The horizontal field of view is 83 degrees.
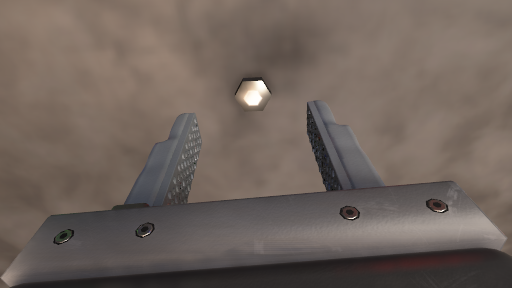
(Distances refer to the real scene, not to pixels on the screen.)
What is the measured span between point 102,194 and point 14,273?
0.210 meters

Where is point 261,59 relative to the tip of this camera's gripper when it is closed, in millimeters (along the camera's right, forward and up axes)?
(6, 32, 45)

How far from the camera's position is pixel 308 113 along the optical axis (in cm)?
15.0

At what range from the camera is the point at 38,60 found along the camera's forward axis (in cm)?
19.3

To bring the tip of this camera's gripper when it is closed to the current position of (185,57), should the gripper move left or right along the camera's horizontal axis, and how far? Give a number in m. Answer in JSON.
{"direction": "left", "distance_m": 0.045}

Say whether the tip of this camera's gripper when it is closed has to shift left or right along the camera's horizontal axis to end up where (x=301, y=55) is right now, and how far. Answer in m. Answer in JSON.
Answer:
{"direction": "right", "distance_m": 0.032}

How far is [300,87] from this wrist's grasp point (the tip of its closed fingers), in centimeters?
6.1

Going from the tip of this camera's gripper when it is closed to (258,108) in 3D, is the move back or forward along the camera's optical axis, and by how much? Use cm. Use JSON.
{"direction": "forward", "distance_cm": 4.2}

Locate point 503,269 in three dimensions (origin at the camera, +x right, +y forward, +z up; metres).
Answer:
(0.046, 0.054, -0.023)

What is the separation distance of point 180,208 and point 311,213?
3.4cm

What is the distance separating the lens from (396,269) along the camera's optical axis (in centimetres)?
5.6

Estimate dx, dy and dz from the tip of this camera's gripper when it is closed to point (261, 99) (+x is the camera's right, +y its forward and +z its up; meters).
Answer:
(0.006, 0.037, 0.019)

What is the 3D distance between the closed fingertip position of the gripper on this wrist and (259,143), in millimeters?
69

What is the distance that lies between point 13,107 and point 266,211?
0.230 meters

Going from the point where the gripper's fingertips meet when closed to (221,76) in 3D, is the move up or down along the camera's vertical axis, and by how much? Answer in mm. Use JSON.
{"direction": "up", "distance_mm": 35}

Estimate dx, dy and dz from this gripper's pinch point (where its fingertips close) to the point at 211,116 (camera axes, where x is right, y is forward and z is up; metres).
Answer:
(-0.031, 0.054, 0.009)

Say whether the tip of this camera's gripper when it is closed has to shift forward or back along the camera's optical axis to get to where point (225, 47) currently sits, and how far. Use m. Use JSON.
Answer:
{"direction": "forward", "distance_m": 0.027}

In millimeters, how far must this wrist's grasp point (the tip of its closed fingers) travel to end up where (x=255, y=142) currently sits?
68

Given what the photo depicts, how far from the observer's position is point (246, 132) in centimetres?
22.6

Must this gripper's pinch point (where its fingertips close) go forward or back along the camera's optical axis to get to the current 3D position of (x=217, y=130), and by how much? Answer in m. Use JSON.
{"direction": "forward", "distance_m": 0.061}
